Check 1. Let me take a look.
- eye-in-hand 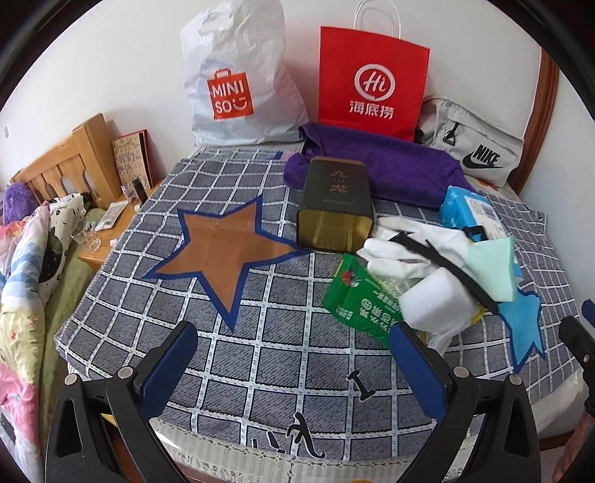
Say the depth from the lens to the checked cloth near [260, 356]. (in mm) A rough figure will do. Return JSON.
{"estimate_mm": 189}
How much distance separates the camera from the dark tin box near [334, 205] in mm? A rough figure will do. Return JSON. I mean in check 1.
{"estimate_mm": 224}
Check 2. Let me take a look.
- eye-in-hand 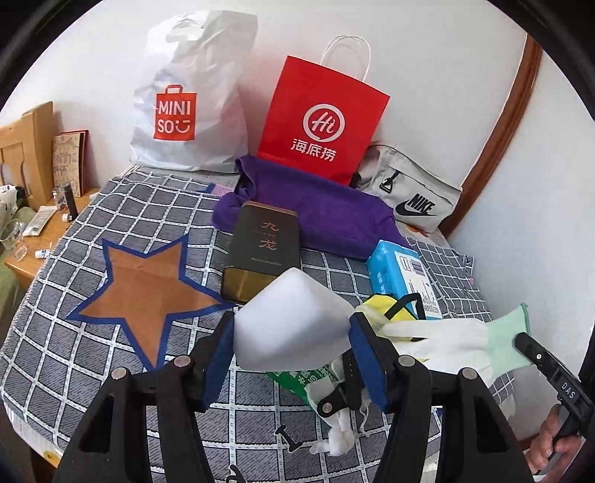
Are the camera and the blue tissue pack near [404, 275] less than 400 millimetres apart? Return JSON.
{"estimate": true}
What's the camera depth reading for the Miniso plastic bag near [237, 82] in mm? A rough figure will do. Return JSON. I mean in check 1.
{"estimate_mm": 301}
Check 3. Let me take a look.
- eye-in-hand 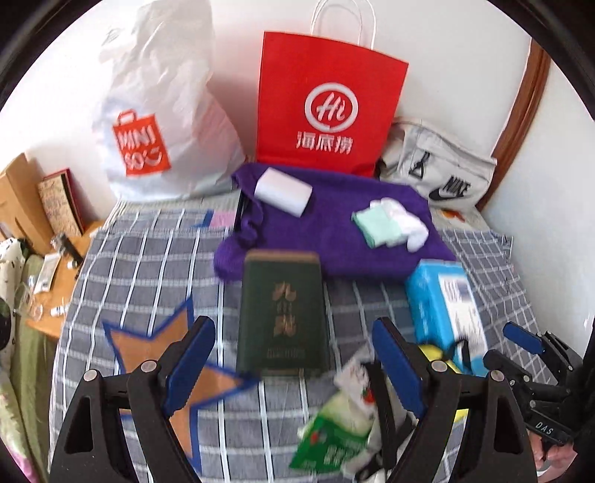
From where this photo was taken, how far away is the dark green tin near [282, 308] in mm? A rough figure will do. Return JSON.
{"estimate_mm": 197}
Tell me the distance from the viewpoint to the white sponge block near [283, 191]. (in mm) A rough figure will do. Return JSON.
{"estimate_mm": 336}
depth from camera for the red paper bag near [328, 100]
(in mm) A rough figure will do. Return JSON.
{"estimate_mm": 287}
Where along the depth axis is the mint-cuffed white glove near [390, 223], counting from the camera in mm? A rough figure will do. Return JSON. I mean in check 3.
{"estimate_mm": 339}
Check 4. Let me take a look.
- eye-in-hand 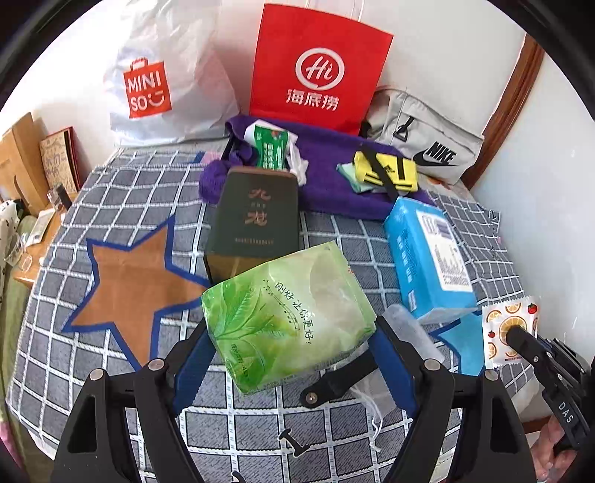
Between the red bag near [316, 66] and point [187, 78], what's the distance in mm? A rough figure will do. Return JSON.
{"estimate_mm": 213}
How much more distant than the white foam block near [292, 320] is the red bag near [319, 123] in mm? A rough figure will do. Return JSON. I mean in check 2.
{"estimate_mm": 310}
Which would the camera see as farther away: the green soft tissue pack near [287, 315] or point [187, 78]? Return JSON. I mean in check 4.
{"estimate": "point [187, 78]"}
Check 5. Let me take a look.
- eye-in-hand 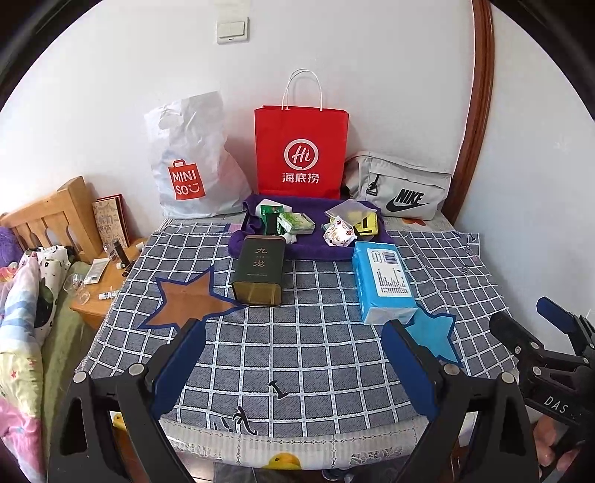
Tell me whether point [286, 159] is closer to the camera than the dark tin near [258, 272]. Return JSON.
{"estimate": false}
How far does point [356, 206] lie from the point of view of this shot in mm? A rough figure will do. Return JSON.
{"estimate_mm": 538}
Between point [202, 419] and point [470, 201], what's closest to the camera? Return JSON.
{"estimate": "point [202, 419]"}
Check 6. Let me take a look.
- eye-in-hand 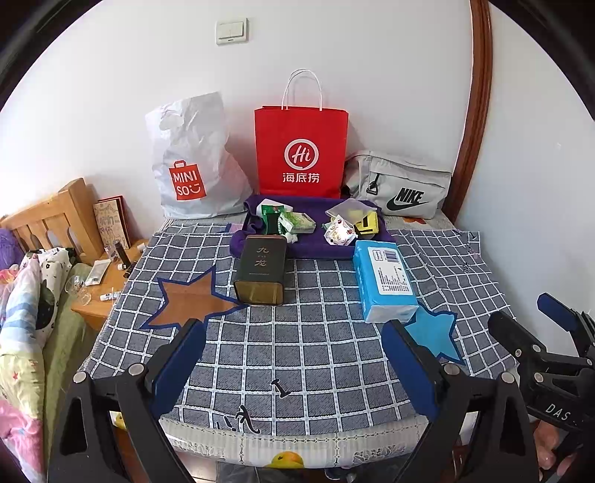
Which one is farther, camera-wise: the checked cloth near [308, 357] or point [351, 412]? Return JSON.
{"estimate": "checked cloth near [308, 357]"}
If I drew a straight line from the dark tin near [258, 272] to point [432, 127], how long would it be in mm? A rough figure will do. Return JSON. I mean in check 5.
{"estimate_mm": 723}
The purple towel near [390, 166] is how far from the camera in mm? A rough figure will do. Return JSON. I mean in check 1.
{"estimate_mm": 394}
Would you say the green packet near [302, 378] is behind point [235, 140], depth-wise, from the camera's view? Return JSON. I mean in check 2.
{"estimate": false}
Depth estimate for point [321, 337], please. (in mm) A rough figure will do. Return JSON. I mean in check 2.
{"estimate_mm": 100}
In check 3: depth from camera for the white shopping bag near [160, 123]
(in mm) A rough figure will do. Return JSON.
{"estimate_mm": 206}
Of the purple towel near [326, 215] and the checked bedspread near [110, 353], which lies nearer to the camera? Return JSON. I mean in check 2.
{"estimate": "checked bedspread"}
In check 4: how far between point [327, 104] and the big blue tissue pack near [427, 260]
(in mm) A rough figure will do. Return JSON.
{"estimate_mm": 329}
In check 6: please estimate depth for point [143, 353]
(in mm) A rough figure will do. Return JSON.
{"estimate_mm": 290}
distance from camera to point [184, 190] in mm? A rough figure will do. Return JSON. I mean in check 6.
{"estimate_mm": 492}
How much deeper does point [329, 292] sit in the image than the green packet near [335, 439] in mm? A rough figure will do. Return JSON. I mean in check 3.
{"estimate_mm": 134}
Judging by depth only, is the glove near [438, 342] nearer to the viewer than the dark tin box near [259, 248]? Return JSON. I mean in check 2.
{"estimate": true}
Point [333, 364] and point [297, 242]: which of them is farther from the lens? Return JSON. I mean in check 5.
{"estimate": "point [297, 242]"}
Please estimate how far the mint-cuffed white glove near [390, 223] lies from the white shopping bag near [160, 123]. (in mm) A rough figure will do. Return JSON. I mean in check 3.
{"estimate_mm": 360}
